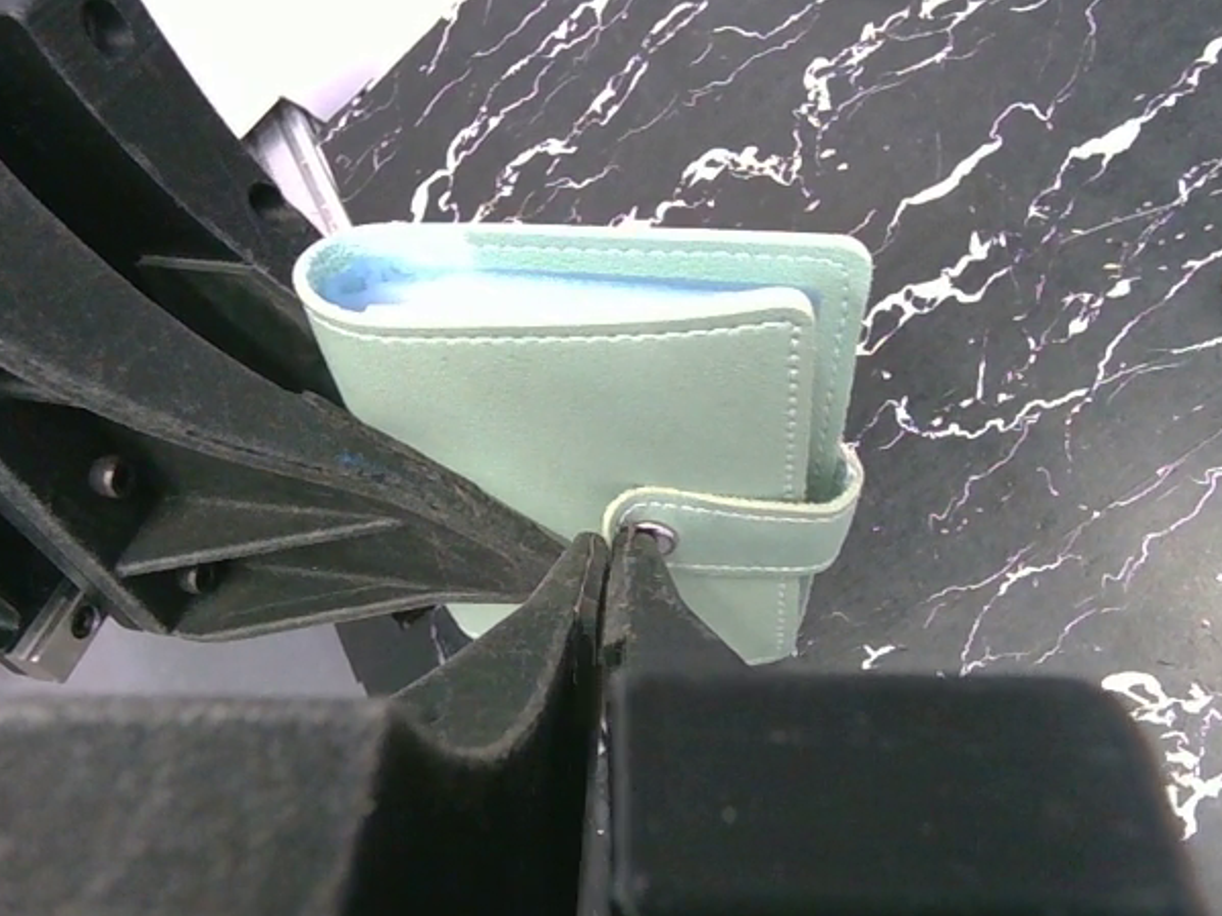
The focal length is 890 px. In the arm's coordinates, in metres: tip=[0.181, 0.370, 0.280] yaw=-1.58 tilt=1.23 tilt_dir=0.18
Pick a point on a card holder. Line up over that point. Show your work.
Card holder: pixel (606, 366)
Spot straight below the gripper: (926, 649)
Gap right in the image ≈ 0.020 m (as if seen from straight overhead; perspective puts the point's pixel left of the landing spot)
Gap up in the image ≈ 0.017 m
Image right, in the arm's axes = (cos(yaw), sin(yaw)) = (cos(-1.58), sin(-1.58)) = (-0.009, -1.000)
Image up, in the arm's axes = (-sin(yaw), cos(yaw)) = (1.000, -0.009)
Move = gap right × image right + gap up × image up = 0.020 × (-0.009, -1.000) + 0.017 × (1.000, -0.009) = (0.017, -0.020) m
Target = tip + move = (0.181, 0.370) + (0.017, -0.020) = (0.198, 0.350) m
Length of the move = √(0.017² + (-0.020)²) = 0.026 m
Lined up before the move (within 0.02 m)? 0.026 ≥ 0.02, so no
